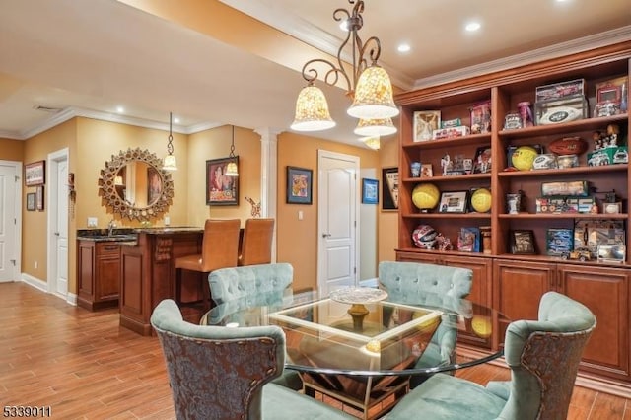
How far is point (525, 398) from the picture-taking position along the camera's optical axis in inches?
44.8

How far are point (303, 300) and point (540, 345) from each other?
58.6 inches

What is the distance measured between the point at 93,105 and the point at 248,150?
2031mm

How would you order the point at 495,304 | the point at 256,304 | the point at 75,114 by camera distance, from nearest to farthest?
the point at 256,304 < the point at 495,304 < the point at 75,114

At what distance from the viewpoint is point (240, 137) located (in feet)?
18.0

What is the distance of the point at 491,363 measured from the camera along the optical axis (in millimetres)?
3098

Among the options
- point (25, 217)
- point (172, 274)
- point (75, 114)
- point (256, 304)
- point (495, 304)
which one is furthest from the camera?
point (25, 217)

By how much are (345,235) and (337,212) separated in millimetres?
388

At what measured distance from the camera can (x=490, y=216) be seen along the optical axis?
320 cm

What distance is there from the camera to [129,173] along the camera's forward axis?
5.65 m

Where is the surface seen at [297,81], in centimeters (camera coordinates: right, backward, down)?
(-15, -319, -105)

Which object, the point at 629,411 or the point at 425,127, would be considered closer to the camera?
the point at 629,411

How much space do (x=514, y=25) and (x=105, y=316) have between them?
502 centimetres

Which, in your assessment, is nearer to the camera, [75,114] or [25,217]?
[75,114]

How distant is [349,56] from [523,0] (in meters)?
1.34

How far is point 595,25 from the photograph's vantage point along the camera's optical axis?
9.52 feet

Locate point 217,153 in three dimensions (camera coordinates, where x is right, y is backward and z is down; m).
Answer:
(-1.47, -5.86, -0.85)

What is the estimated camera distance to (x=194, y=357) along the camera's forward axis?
1.08 m

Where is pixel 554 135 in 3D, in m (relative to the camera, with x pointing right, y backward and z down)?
(1.93, -3.15, -0.60)

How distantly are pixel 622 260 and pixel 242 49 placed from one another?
296 centimetres

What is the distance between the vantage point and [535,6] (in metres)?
2.63

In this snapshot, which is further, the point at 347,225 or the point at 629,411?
the point at 347,225

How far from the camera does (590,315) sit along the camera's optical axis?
1223 mm
